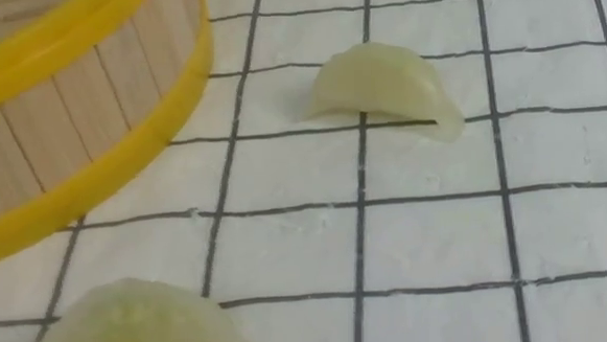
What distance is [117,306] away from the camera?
0.27 meters

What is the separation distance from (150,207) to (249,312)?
0.210 feet

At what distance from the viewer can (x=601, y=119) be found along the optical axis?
327mm

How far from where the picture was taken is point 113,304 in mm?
270

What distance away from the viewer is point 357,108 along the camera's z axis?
345 mm

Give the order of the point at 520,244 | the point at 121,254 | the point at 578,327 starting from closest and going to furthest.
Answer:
1. the point at 578,327
2. the point at 520,244
3. the point at 121,254

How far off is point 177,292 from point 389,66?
0.11m

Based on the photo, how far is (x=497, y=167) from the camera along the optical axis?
31.9 centimetres

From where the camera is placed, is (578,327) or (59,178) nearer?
(578,327)

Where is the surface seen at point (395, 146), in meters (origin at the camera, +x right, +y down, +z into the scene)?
(0.033, -0.009, 0.337)

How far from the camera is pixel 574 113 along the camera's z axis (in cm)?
33.3

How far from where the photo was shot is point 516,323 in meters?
0.27

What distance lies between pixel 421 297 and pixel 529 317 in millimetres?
33

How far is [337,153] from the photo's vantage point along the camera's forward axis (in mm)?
341

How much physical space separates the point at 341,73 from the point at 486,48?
0.220ft

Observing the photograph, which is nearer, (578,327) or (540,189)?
(578,327)

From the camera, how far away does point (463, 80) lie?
35.8 centimetres

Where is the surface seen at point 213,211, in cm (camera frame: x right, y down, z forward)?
(-3.0, 1.4, 32.9)

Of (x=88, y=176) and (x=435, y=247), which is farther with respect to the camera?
(x=88, y=176)

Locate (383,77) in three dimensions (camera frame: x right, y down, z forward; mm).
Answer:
(28, -33, 336)

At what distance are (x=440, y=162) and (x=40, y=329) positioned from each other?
13.9cm

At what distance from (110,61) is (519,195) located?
144mm

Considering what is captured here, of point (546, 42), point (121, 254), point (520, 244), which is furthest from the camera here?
point (546, 42)
